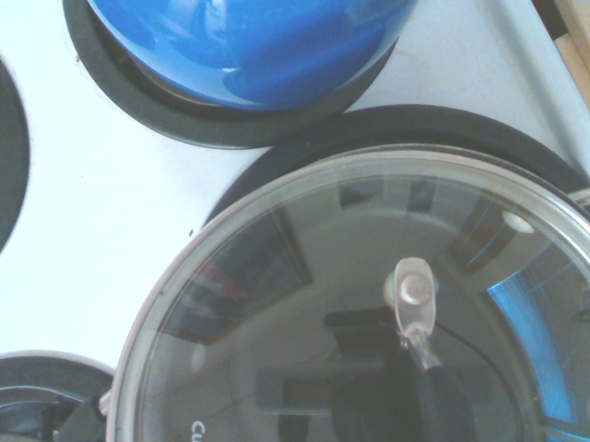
Q: is the camera less than 0.2 m away from the surface at (x=46, y=354)
Format: JSON
A: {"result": false}
Q: Can you tell how far the surface at (x=8, y=161) is from the camera, in m? Format: JSON
A: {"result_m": 0.297}
Q: Work out how far the surface at (x=197, y=140) is from the camera's viewpoint. [m] Format: JSON
A: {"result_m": 0.298}
Q: For this image, determine the depth of the surface at (x=569, y=143). [m] Format: JSON
A: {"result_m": 0.299}
Q: What depth would a depth sensor at the camera report for the surface at (x=75, y=67), in m? Format: JSON
A: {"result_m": 0.300}
Q: Find the depth of the surface at (x=520, y=94). [m] Format: JSON
A: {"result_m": 0.303}
